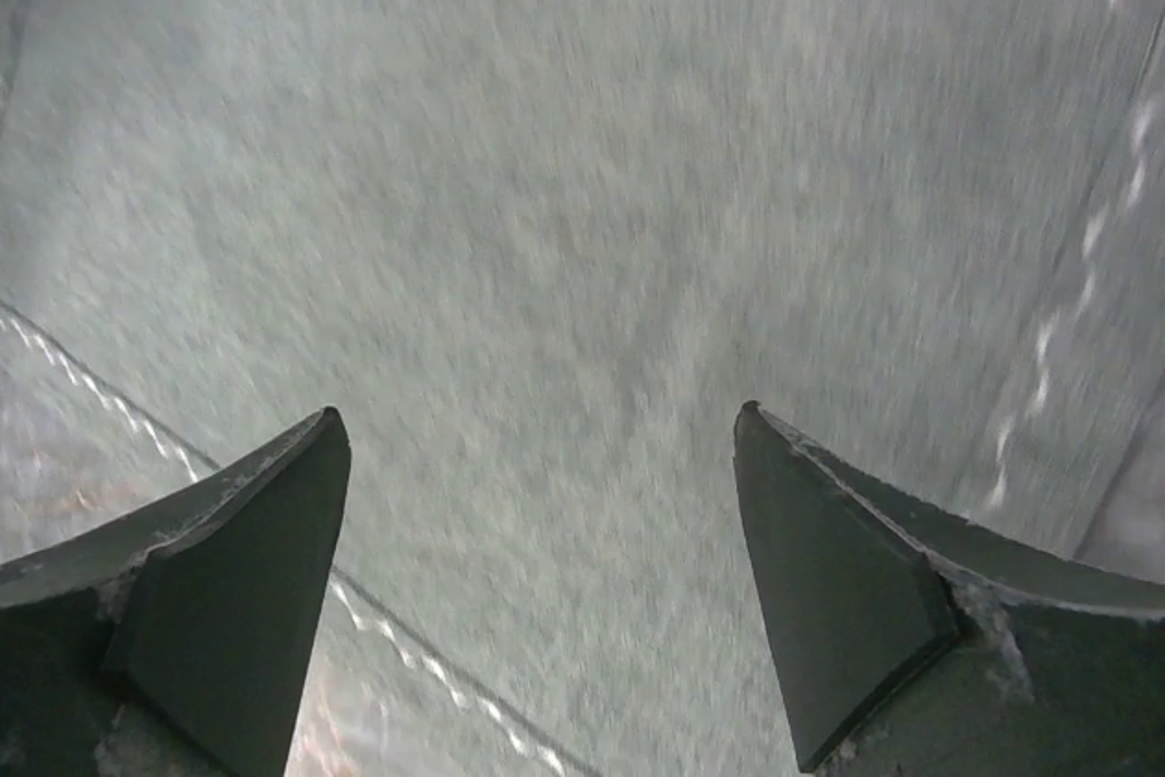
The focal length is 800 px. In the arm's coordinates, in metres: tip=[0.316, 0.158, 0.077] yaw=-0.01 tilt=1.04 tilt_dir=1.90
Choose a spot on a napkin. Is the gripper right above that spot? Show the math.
Napkin: pixel (599, 168)
Spot straight below the gripper: (677, 415)
Gap right in the picture ≈ -0.023 m
Gap up in the picture ≈ 0.070 m
Picture right, in the arm's axes = (cos(yaw), sin(yaw)) = (cos(-0.01), sin(-0.01)) = (1.000, -0.010)
Picture up, in the arm's axes = (-sin(yaw), cos(yaw)) = (0.010, 1.000)
Move = gap right × picture right + gap up × picture up = -0.023 × (1.000, -0.010) + 0.070 × (0.010, 1.000) = (-0.022, 0.070) m
Target = tip + move = (0.316, 0.158) + (-0.022, 0.070) = (0.294, 0.228) m
Length of the move = √((-0.022)² + 0.070²) = 0.073 m
Lined up (within 0.02 m)? 0.073 ≥ 0.02, so no
